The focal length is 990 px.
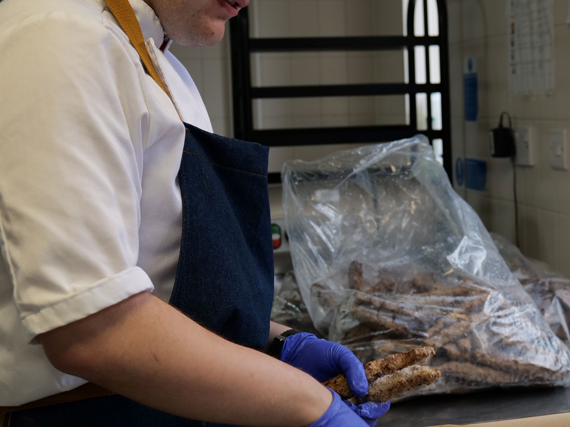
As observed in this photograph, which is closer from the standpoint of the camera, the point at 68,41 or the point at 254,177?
the point at 68,41

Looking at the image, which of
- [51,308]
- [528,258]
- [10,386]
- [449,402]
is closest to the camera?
[51,308]

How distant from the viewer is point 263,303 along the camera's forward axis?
3.84 feet

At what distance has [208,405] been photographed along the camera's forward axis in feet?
3.03

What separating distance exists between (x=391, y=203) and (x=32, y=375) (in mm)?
1308

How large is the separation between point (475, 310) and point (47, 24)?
1126 mm

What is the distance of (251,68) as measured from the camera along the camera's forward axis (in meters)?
3.71

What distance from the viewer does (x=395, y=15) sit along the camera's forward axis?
383 cm

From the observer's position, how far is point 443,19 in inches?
121

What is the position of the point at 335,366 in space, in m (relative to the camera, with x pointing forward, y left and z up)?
(1.38, -0.07, -0.21)

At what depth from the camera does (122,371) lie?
90 centimetres

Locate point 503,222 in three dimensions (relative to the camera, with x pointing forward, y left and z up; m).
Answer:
(2.82, -0.63, -0.03)

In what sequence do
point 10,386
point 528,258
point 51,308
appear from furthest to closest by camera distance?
point 528,258
point 10,386
point 51,308

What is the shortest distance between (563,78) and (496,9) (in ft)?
1.63

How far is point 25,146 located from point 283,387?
0.32 meters

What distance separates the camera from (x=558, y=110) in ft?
7.79

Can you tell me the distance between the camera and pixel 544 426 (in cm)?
136

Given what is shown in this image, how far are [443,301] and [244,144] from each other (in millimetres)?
846

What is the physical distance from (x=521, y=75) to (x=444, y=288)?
89 cm

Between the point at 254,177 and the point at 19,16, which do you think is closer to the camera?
the point at 19,16

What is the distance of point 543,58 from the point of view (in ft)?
7.99

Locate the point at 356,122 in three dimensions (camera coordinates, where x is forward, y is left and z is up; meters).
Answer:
(4.19, -0.30, 0.38)

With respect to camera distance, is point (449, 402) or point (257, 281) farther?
point (449, 402)
